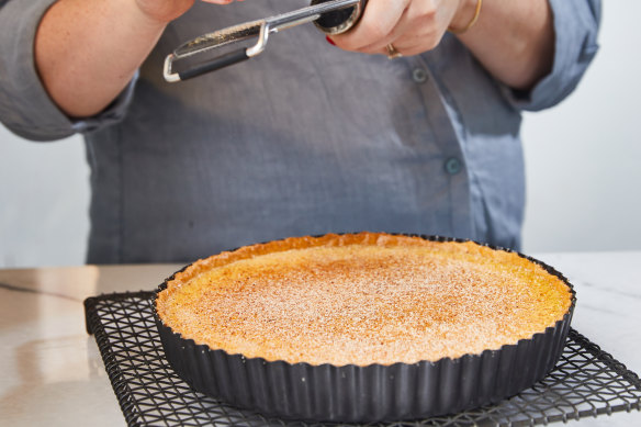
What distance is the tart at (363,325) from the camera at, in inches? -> 25.2 in
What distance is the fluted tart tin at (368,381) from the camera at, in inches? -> 22.5 in
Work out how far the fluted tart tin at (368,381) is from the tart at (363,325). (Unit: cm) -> 7.2 cm
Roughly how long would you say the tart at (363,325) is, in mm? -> 256 mm
